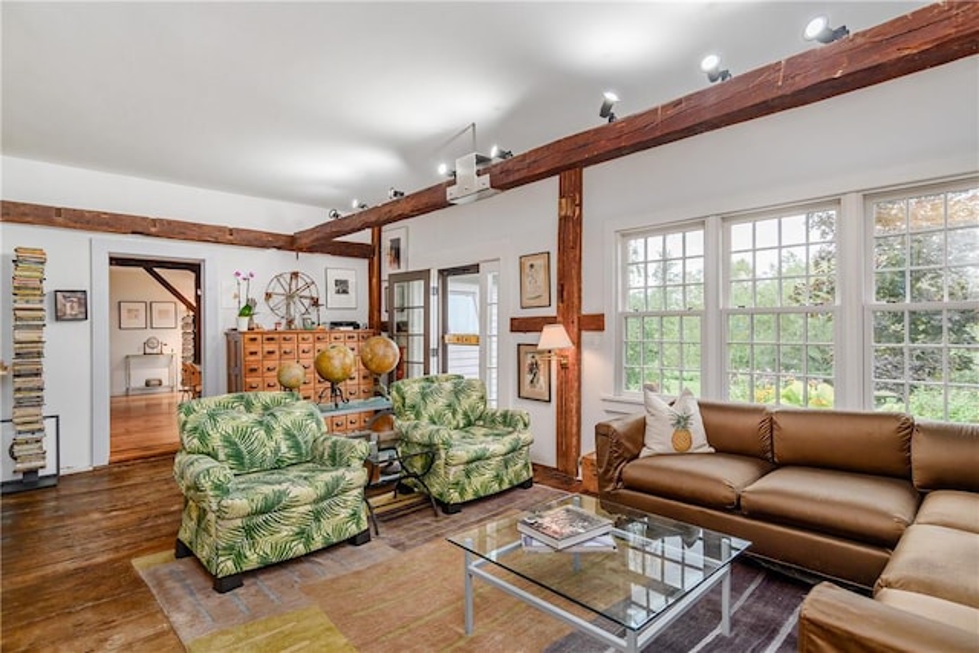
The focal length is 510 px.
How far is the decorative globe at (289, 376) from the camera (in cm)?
356.6
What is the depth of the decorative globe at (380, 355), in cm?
372.9
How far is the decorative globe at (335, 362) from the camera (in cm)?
364.1
